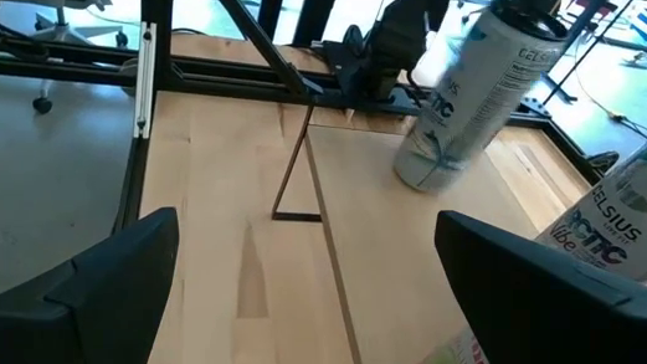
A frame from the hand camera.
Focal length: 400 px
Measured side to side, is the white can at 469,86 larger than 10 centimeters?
no
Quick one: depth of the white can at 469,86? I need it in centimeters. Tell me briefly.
The camera sees the white can at 469,86 at a depth of 29.4 centimeters.
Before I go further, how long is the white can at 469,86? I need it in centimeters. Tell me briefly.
The actual length of the white can at 469,86 is close to 16.0 centimeters.
